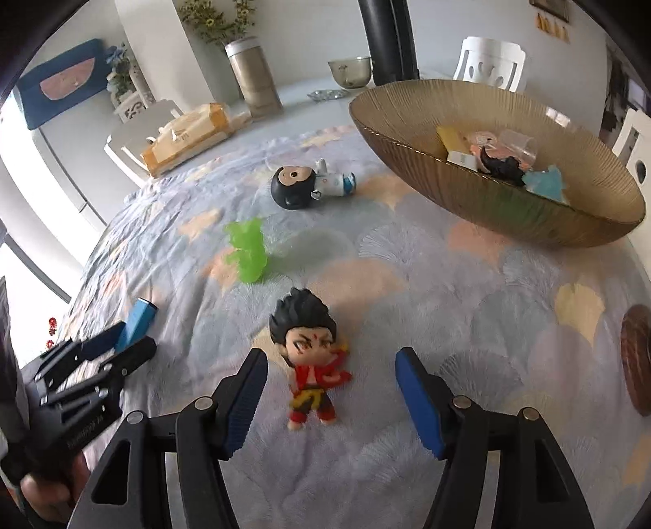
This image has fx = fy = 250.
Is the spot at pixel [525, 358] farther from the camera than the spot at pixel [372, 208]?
no
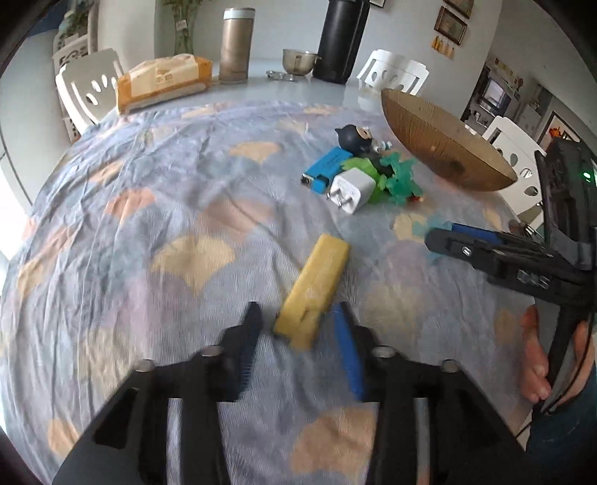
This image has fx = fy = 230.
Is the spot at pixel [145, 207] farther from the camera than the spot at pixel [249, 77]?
no
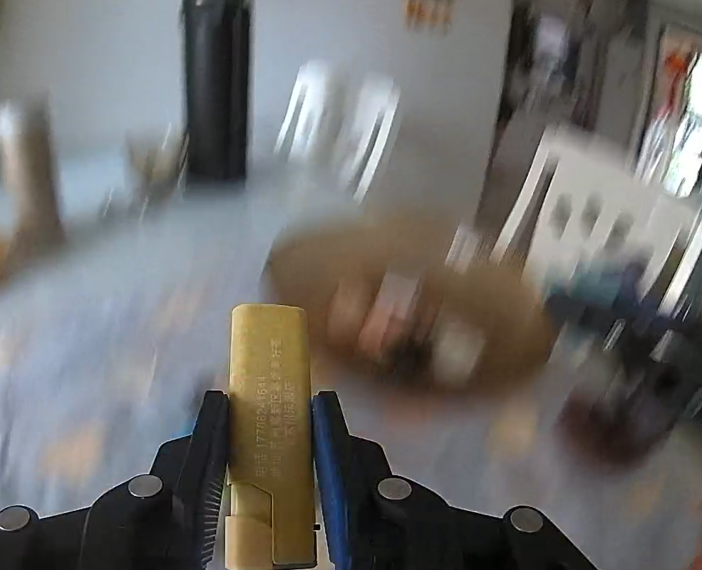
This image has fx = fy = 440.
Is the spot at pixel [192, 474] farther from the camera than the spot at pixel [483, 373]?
no
